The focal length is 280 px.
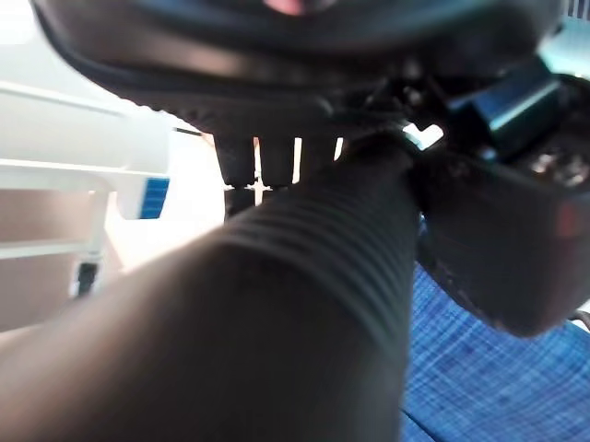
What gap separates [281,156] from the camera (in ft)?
0.357

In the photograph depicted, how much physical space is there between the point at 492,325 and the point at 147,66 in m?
0.091

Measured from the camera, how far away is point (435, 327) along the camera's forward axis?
524 mm

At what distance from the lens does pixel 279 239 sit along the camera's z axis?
1.81 inches

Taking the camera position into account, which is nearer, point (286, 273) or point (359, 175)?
point (286, 273)

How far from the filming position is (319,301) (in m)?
0.046

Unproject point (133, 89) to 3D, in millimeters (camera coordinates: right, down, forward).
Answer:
(-35, -28, 56)

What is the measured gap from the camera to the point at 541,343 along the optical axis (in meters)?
0.444

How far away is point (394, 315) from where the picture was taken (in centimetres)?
5.4

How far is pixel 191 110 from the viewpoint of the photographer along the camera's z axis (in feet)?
0.208

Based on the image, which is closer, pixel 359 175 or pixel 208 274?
pixel 208 274

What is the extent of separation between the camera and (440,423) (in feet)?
1.808

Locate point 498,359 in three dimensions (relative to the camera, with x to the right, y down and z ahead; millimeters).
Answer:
(325, 219, 477)

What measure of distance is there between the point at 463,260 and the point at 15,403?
89mm

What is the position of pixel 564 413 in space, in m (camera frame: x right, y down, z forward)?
(0.405, 0.288, 0.432)

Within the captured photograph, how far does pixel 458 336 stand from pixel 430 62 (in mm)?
563

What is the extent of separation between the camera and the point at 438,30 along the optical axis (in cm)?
4.7

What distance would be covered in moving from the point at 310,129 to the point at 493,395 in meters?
0.614

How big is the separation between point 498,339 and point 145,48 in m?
0.591

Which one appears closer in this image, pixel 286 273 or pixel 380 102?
pixel 286 273

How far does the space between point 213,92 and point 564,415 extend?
0.651 metres
